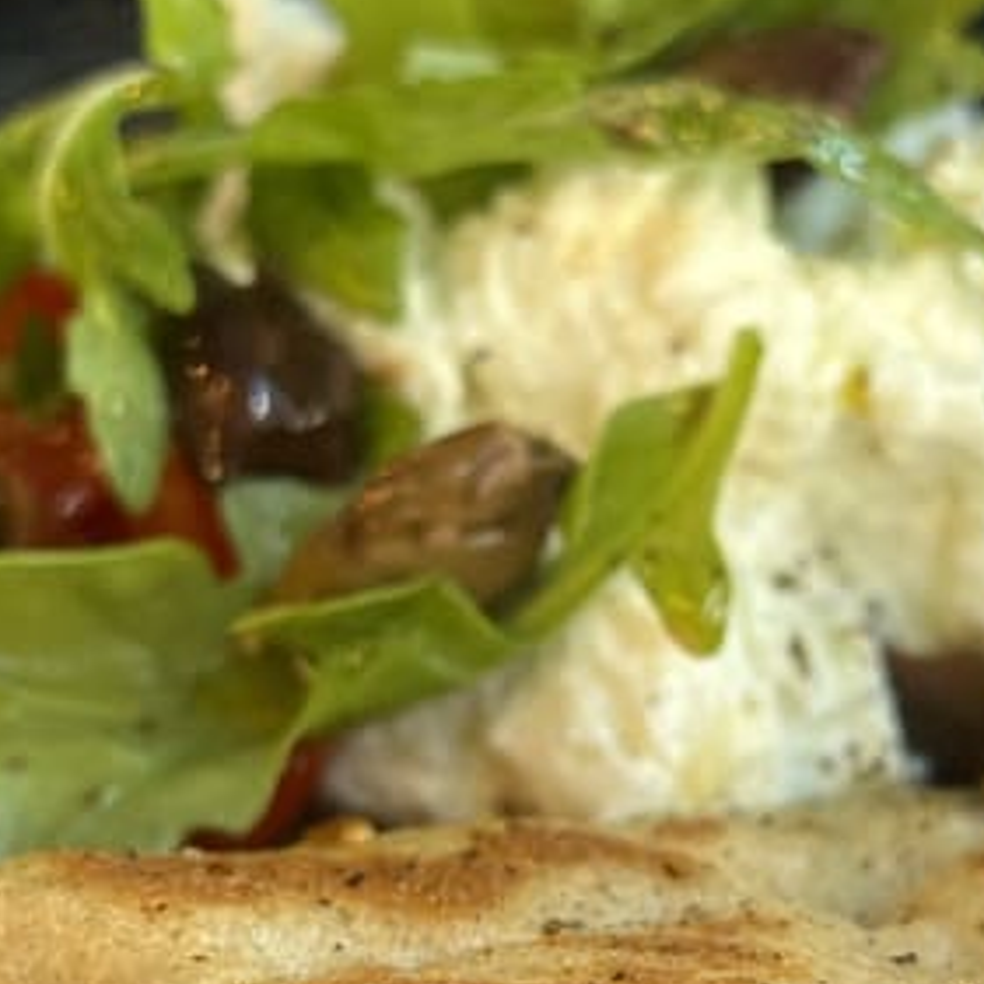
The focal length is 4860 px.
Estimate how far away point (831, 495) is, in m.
0.365
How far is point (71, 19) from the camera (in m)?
0.415
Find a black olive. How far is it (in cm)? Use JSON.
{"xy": [439, 520], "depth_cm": 35.0}
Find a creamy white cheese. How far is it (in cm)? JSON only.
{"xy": [814, 477], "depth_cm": 36.5}
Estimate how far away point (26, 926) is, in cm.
29.4
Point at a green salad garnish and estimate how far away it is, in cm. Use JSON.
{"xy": [337, 208], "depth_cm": 36.8}
